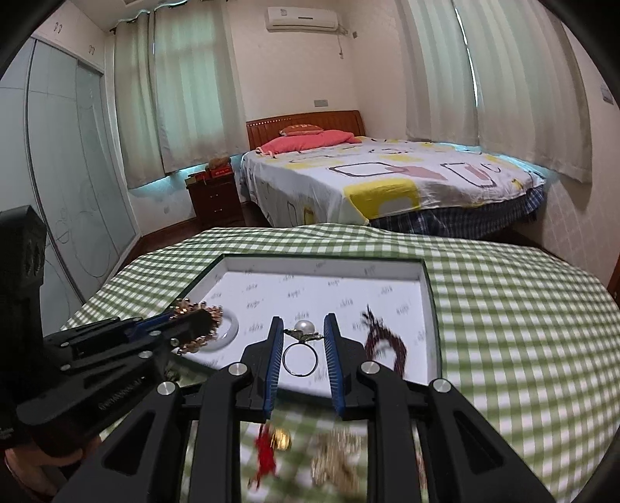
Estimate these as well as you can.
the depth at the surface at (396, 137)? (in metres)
Its depth is about 2.04 meters.

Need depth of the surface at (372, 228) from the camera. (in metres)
The depth is 0.51 meters.

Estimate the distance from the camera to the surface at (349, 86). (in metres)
Estimated at 2.24 meters.

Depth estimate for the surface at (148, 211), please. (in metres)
Roughly 2.16 meters.

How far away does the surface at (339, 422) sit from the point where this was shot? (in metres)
Depth: 0.17 meters.

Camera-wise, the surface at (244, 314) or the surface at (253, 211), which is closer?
The surface at (244, 314) is the nearer one.

